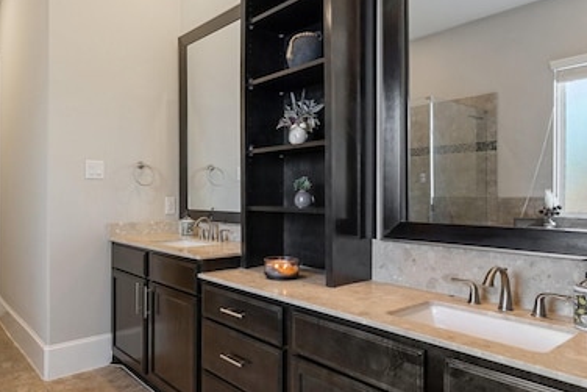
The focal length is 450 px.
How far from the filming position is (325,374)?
5.15 ft

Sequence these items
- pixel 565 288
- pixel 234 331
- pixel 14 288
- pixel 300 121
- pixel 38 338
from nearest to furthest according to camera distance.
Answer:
pixel 565 288 < pixel 234 331 < pixel 300 121 < pixel 38 338 < pixel 14 288

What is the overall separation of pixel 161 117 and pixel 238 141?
0.79 metres

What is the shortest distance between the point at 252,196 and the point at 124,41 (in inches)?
64.9

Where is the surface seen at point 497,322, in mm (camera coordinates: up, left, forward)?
(-430, -679, 1623)

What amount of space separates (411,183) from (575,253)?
659 millimetres

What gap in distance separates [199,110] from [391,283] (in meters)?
1.91

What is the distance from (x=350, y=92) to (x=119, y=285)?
1.96m

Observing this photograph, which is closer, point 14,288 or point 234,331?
point 234,331

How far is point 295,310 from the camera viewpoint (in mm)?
1678

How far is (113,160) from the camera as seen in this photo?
3.04m

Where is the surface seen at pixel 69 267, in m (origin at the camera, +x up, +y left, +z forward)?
(-0.48, 1.49, 2.83)

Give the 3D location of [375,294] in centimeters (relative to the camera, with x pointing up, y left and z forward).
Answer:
(-39, -31, 183)

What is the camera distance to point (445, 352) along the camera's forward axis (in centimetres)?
129

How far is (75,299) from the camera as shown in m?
2.86

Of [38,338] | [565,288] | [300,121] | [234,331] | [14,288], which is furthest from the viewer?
[14,288]

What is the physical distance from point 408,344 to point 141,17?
2923mm

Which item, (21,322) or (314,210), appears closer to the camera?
(314,210)

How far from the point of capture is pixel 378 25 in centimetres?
208

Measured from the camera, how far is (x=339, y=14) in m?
1.96

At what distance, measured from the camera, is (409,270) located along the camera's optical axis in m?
2.00

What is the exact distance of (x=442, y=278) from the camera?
6.22 feet

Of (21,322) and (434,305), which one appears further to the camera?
(21,322)
